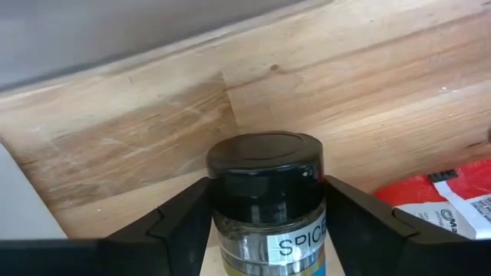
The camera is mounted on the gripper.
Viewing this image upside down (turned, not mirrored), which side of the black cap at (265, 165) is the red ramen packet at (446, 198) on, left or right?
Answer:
Left
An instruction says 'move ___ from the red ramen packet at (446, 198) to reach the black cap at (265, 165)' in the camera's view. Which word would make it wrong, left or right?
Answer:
Right
